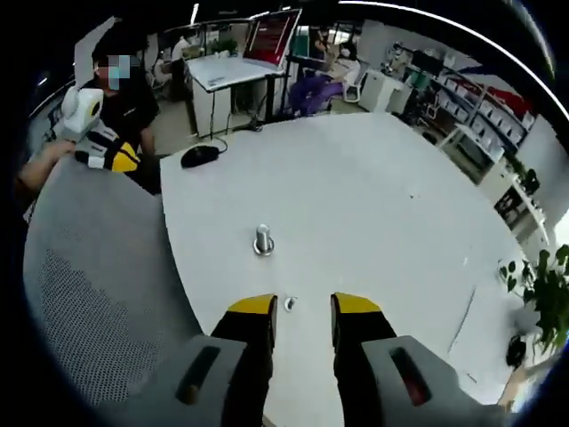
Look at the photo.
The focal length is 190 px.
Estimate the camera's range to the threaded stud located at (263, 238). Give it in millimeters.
292 millimeters

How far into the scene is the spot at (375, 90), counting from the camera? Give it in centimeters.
285.9 centimeters

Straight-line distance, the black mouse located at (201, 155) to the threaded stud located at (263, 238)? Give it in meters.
0.322 meters

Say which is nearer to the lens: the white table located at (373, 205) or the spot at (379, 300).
The spot at (379, 300)

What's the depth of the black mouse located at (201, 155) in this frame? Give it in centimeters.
44.5 centimeters

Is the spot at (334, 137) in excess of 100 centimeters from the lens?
No

